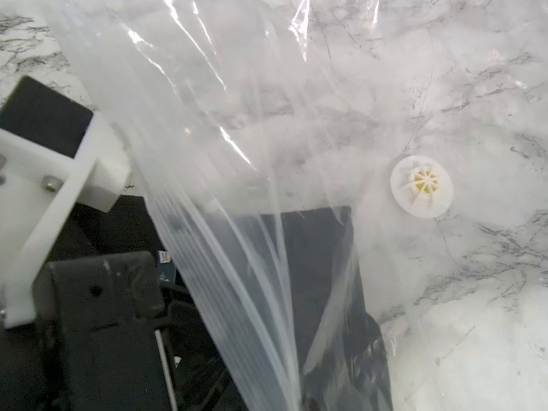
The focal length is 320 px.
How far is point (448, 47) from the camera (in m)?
0.33
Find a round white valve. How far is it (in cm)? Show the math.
Pixel: (421, 179)
Edge pixels: (390, 187), (452, 187)
Size in pixels = 452 − 390 = 62 px
True size ≈ 5.6 cm
Distance from the camera = focal length × true size / size in pixels = 320 × 5.6 / 62 = 28.9 cm
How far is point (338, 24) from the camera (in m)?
0.34
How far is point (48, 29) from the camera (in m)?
0.32
